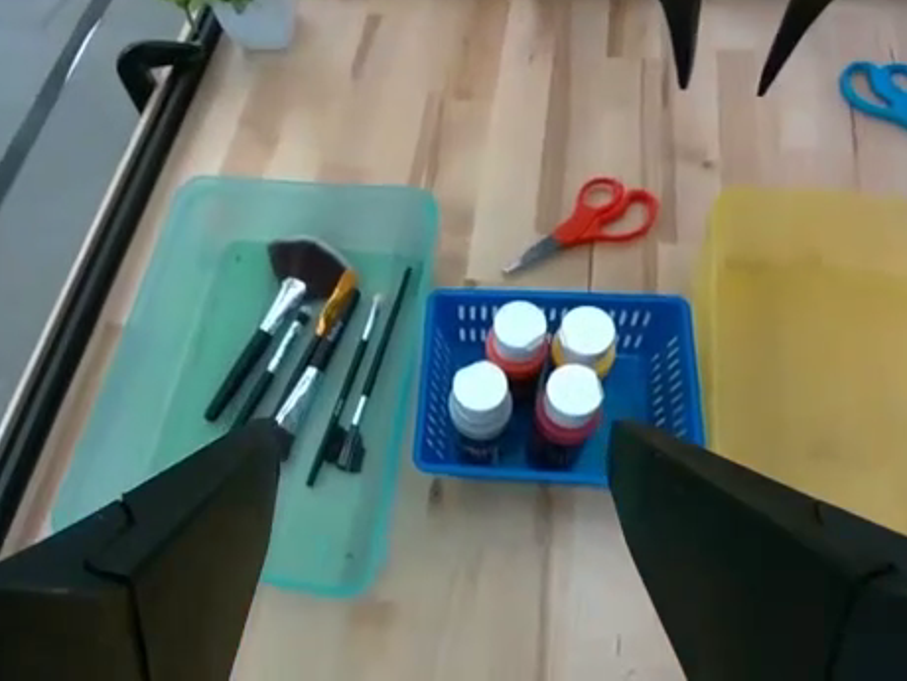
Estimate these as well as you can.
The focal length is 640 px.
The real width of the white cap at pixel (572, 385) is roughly 1.1 in.
